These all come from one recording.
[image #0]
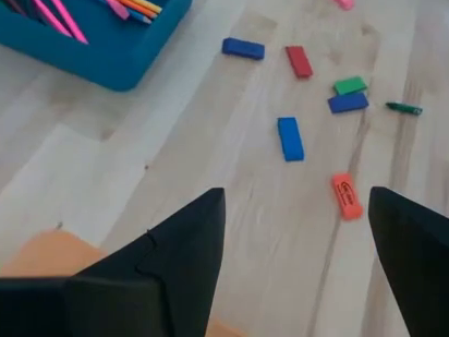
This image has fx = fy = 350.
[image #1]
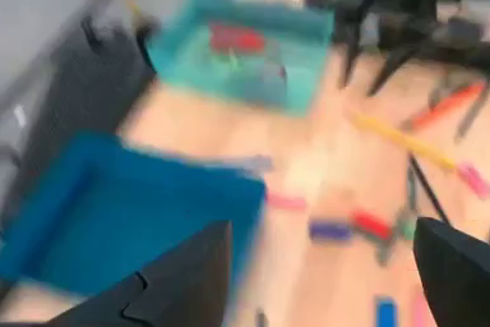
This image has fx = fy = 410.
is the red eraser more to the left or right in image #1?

Right

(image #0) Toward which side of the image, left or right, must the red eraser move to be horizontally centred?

Left

